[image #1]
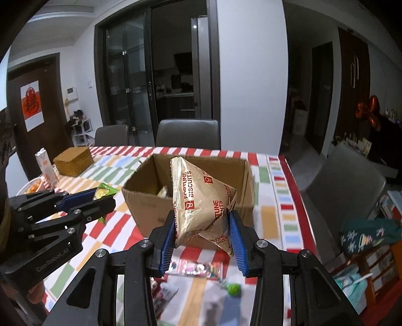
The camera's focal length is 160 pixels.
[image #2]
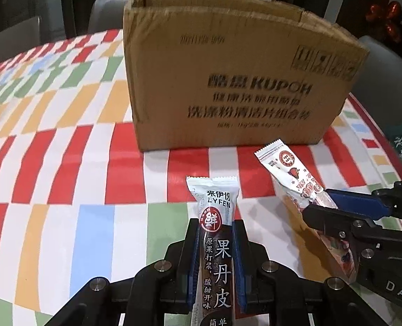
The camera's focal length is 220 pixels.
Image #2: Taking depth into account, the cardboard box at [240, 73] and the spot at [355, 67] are 0.124 m apart.
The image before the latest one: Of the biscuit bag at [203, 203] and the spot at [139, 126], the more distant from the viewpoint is the spot at [139, 126].
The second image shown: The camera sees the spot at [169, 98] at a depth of 0.179 m.
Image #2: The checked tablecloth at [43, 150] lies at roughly 0.225 m from the camera.
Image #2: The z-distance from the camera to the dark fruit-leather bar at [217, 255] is 0.101 m.
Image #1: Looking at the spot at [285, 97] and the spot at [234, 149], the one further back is the spot at [234, 149].
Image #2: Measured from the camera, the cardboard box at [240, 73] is 0.167 m away.
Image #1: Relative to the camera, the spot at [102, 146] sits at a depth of 0.898 m.
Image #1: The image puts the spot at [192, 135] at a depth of 0.821 m.
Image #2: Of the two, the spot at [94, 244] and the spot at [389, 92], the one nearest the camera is the spot at [94, 244].
